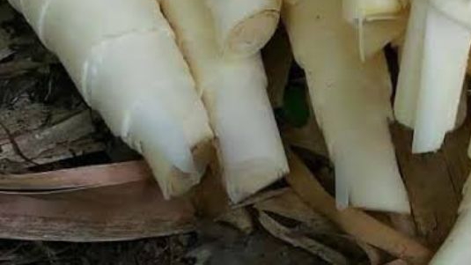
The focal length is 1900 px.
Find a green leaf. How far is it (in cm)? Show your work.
Position in the image: (296, 106)
Endpoints: (293, 84), (298, 127)
Apparent size = sqrt((298 - 293)**2 + (127 - 84)**2) = 43 px
Physical size ~ 2.6 cm
Distance from the camera = focal length * physical size / apparent size = 1900 * 2.6 / 43 = 114.9 cm
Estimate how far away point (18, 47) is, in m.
1.147
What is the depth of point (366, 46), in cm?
101.0
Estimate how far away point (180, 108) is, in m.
1.038
